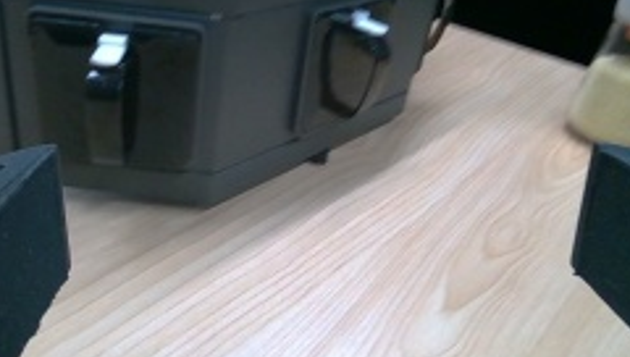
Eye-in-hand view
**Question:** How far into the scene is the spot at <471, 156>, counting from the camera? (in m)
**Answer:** Approximately 0.516 meters.

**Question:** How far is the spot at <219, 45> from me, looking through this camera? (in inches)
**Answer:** Approximately 12.6 inches.

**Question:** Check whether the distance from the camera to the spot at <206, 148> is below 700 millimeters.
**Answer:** Yes.

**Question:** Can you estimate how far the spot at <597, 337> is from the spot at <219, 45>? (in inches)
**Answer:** Approximately 10.6 inches.

